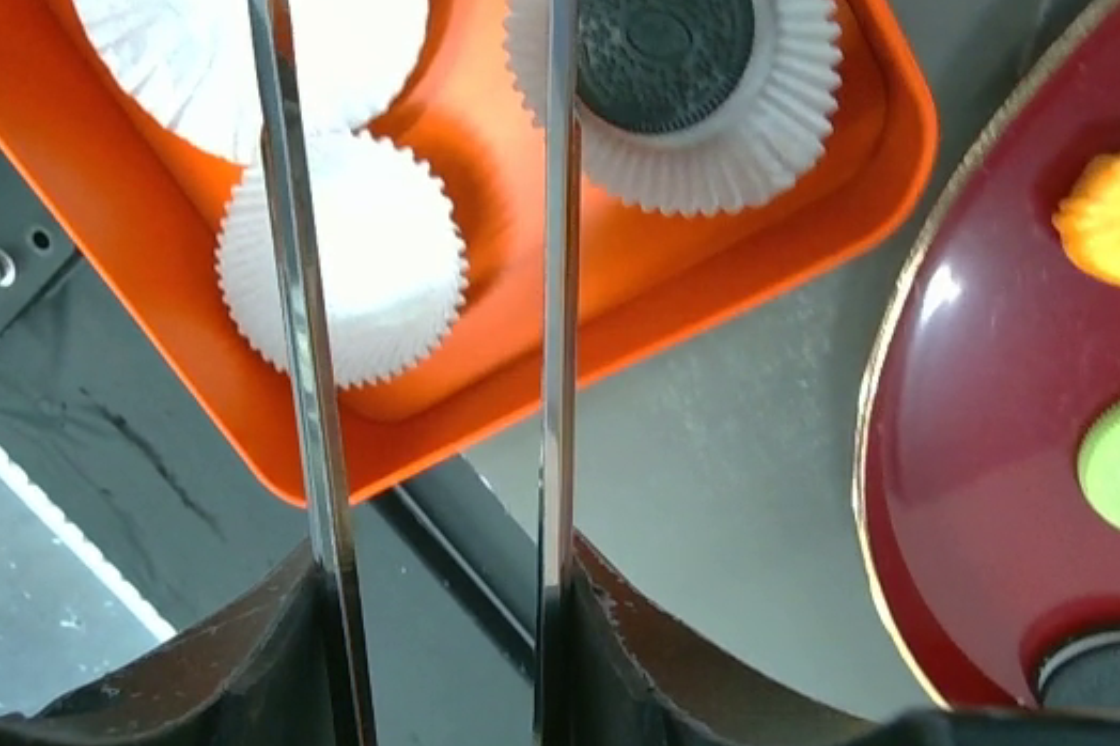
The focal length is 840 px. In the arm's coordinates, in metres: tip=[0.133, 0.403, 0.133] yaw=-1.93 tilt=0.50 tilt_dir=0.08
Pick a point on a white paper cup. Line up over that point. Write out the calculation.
White paper cup: pixel (791, 92)
Where the gripper would land: (518, 381)
Gap right in the picture ≈ 0.059 m
Gap up in the picture ≈ 0.070 m
Picture right, in the arm's axes = (cos(yaw), sin(yaw)) = (cos(-1.93), sin(-1.93)) = (-0.352, -0.936)
Picture up, in the arm's axes = (-sin(yaw), cos(yaw)) = (0.936, -0.352)
Move = gap right × picture right + gap up × picture up = 0.059 × (-0.352, -0.936) + 0.070 × (0.936, -0.352) = (0.045, -0.080) m
Target = tip + move = (0.133, 0.403) + (0.045, -0.080) = (0.178, 0.323) m
Length of the move = √(0.045² + (-0.080)²) = 0.092 m
Lined up before moving (within 0.02 m)? 0.092 ≥ 0.02, so no
